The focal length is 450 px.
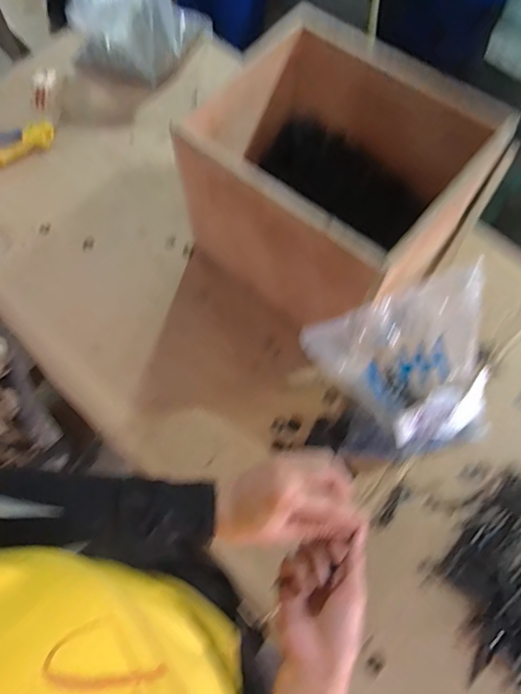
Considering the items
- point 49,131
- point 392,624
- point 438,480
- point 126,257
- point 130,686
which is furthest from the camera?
point 49,131

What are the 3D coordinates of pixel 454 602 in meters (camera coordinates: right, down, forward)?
(0.242, 0.321, 0.550)

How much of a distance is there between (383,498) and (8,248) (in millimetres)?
732

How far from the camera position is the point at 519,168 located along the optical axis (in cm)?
149.3

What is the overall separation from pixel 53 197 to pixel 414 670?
0.91 metres

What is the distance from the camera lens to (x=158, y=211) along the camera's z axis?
79.8 cm

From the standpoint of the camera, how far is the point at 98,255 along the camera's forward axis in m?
0.76

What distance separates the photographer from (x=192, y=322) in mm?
712

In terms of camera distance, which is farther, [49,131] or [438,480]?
[49,131]

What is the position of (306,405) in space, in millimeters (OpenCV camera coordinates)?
(67, 87, 656)

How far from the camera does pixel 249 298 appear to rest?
2.371 ft

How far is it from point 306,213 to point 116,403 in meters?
0.39

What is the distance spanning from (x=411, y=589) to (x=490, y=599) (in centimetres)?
9.5

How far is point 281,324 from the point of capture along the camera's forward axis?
699mm

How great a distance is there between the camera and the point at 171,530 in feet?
1.26

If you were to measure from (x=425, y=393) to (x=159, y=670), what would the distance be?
1.378 feet

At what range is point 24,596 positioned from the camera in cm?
19.9

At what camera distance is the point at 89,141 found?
858mm

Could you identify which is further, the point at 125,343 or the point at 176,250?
the point at 176,250

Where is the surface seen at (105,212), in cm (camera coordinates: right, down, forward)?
(-27.9, -23.9, 80.4)

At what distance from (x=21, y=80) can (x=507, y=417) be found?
41.66 inches

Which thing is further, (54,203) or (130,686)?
(54,203)

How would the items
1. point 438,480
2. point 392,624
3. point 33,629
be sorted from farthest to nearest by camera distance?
point 438,480 → point 392,624 → point 33,629
